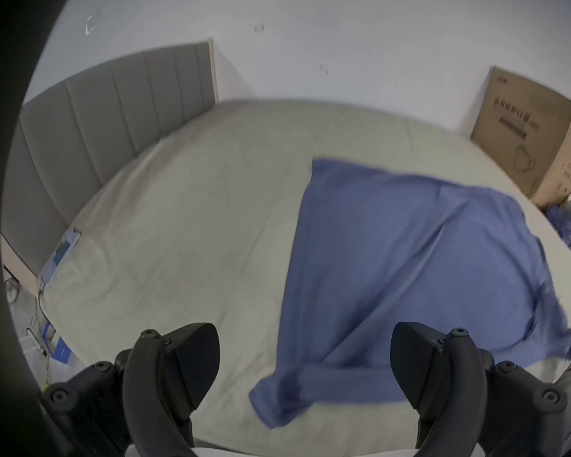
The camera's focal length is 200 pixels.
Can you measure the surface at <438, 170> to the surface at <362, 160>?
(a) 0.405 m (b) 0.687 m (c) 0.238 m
(c)

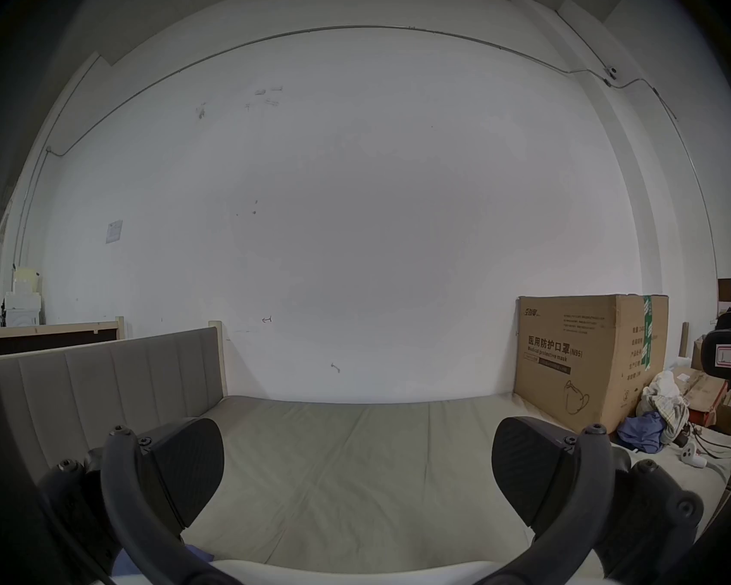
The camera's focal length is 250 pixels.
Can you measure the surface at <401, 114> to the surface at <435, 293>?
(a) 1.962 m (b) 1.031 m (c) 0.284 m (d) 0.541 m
(b)

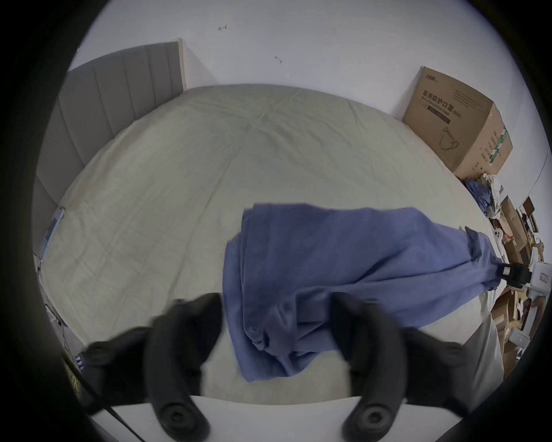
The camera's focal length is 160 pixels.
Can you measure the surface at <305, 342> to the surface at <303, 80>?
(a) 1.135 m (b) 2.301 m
(a)

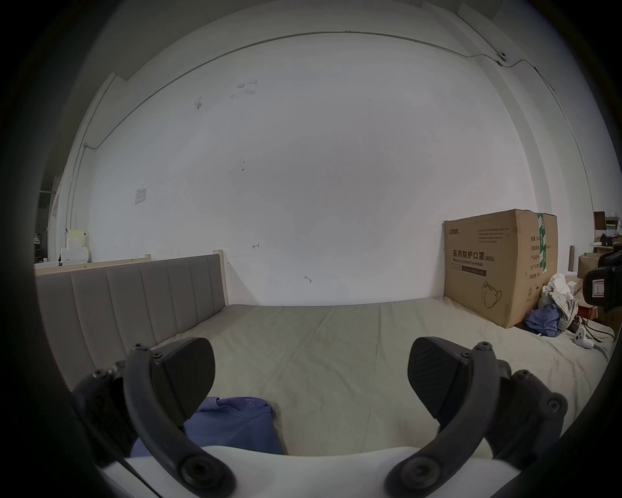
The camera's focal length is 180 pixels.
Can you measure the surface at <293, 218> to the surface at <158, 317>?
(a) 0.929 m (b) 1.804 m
(a)

